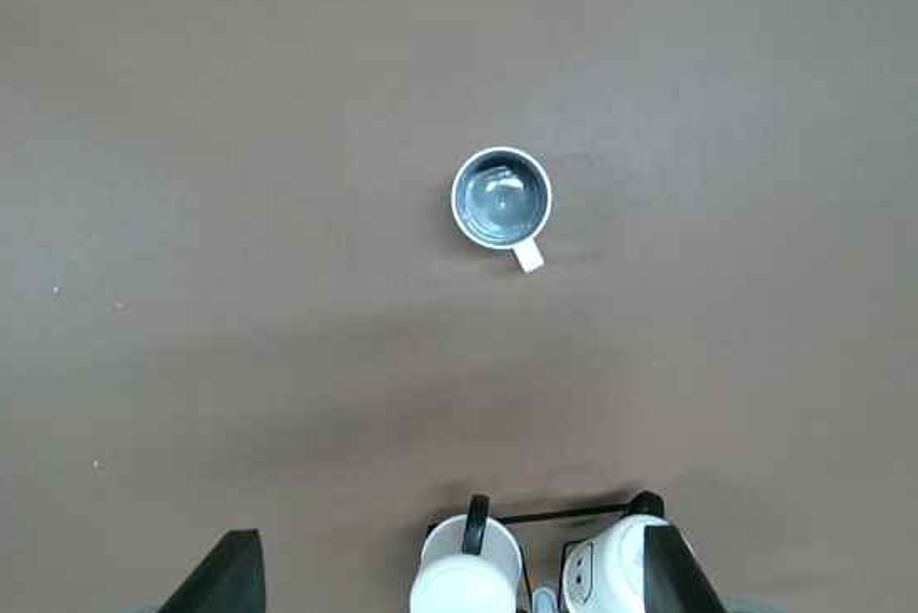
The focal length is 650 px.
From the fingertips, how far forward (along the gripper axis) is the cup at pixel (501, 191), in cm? 42.8
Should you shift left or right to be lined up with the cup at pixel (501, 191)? right
